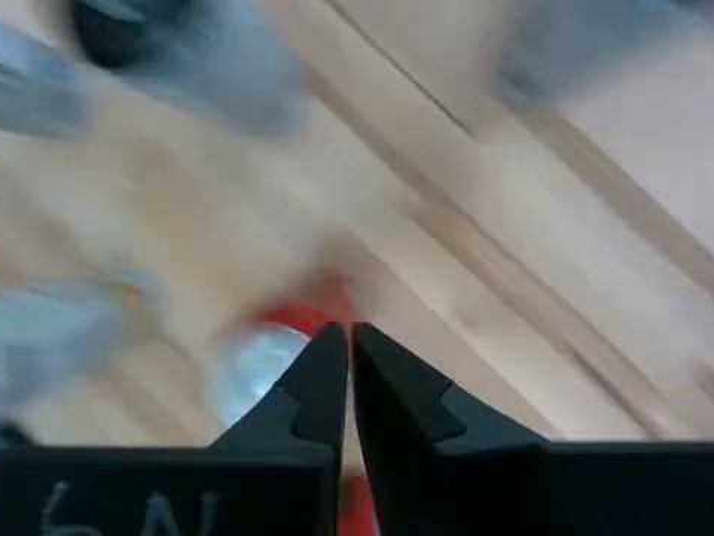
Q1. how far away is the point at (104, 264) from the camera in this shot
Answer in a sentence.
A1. In this image, the depth of the point at (104, 264) is roughly 12.4 in.

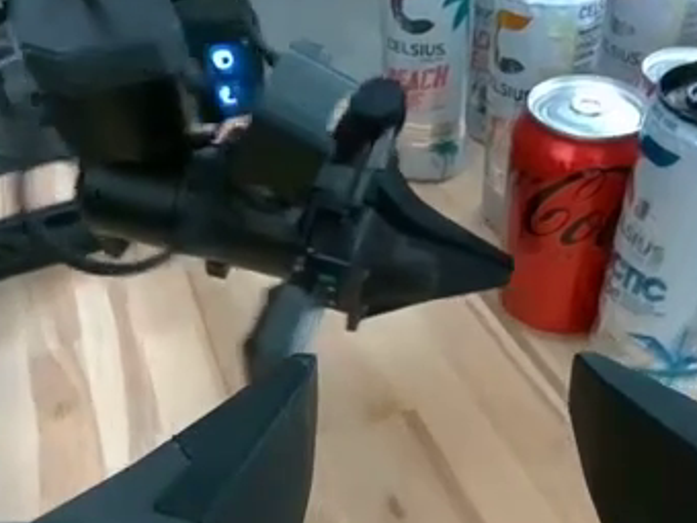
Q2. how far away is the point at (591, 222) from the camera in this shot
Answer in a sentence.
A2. In this image, the depth of the point at (591, 222) is roughly 11.4 in.

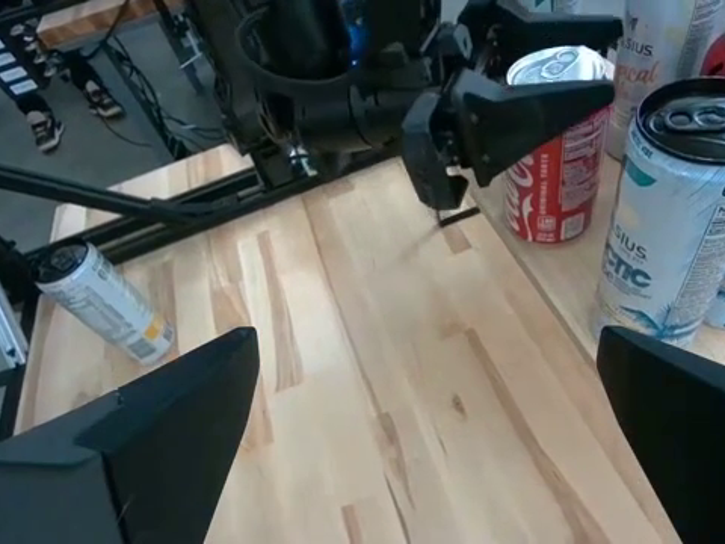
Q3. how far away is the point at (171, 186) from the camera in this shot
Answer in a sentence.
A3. In this image, the depth of the point at (171, 186) is roughly 30.2 in.

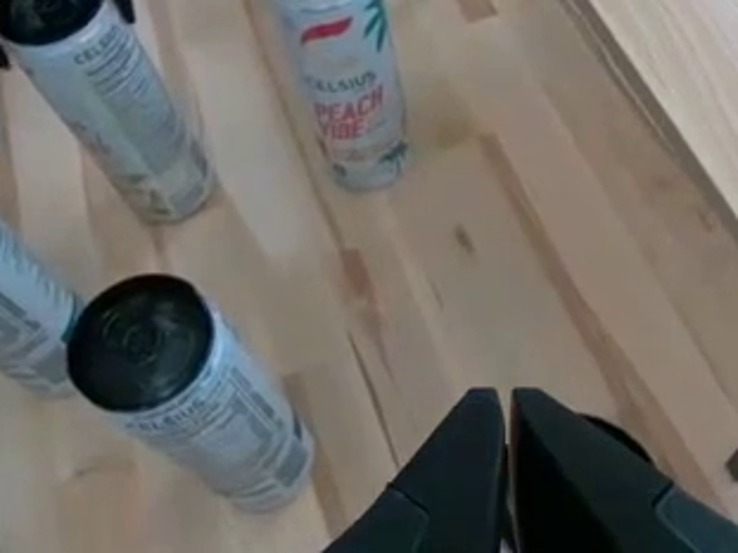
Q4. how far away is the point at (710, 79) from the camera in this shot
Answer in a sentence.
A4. In this image, the depth of the point at (710, 79) is roughly 12.3 in.

